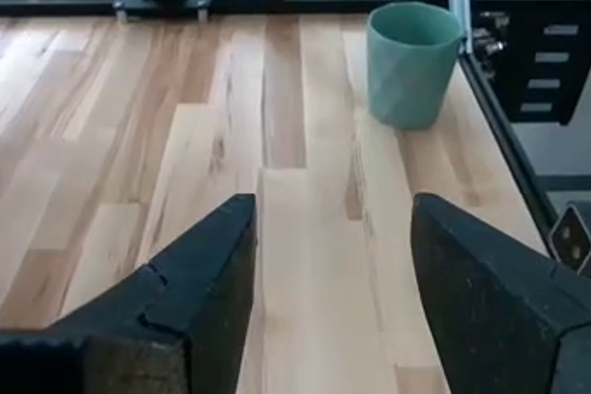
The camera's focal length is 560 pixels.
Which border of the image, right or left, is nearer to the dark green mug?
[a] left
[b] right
[b] right
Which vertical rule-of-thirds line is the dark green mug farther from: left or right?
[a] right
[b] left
[b] left
